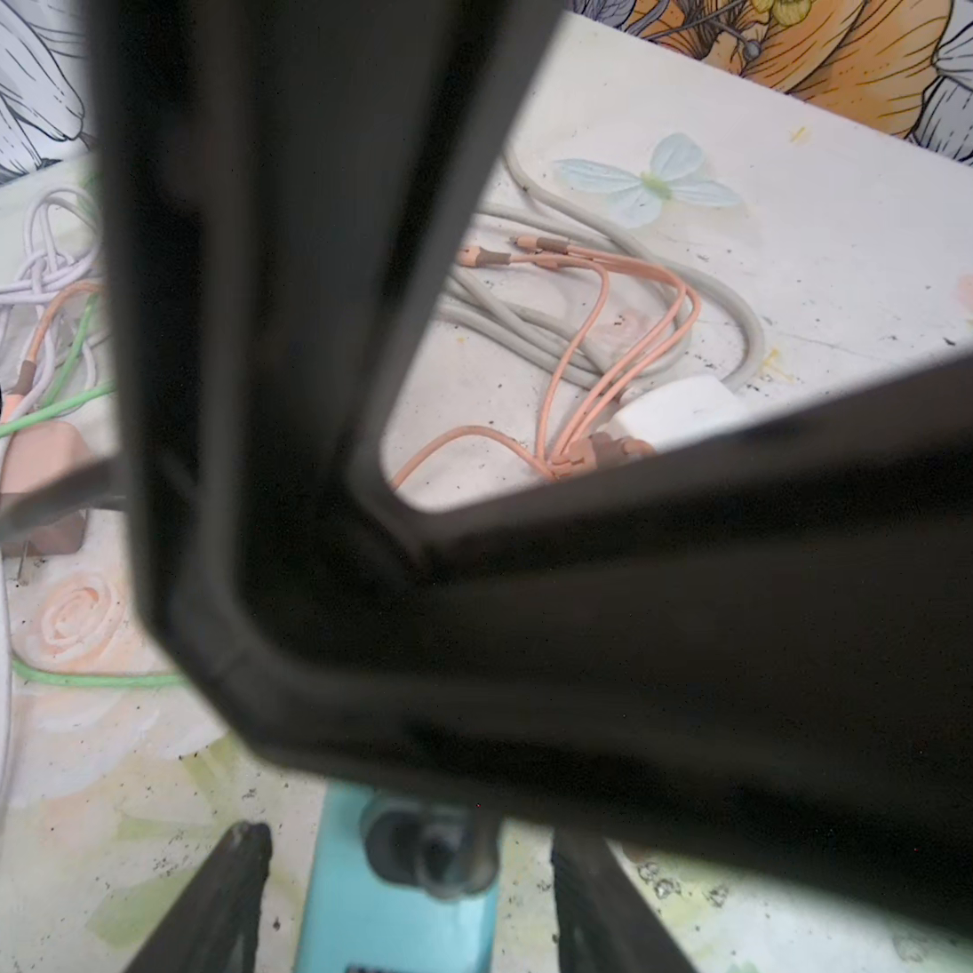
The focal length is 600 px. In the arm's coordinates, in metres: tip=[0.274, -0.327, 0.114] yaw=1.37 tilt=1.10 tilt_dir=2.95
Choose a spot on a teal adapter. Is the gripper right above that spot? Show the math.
Teal adapter: pixel (390, 959)
Going straight down, the gripper lands at: (405, 860)
Offset right in the picture ≈ -0.002 m
Offset up in the picture ≈ -0.013 m
Picture right, in the arm's axes = (cos(yaw), sin(yaw)) = (cos(1.37), sin(1.37)) = (0.199, 0.980)
Picture up, in the arm's axes = (-sin(yaw), cos(yaw)) = (-0.980, 0.199)
Move = offset right × picture right + offset up × picture up = -0.002 × (0.199, 0.980) + (-0.013) × (-0.980, 0.199) = (0.012, -0.005) m
Target = tip + move = (0.274, -0.327) + (0.012, -0.005) = (0.286, -0.332) m
Length of the move = √(0.012² + (-0.005)²) = 0.013 m
Lined up (within 0.02 m)? 0.013 < 0.02, so yes
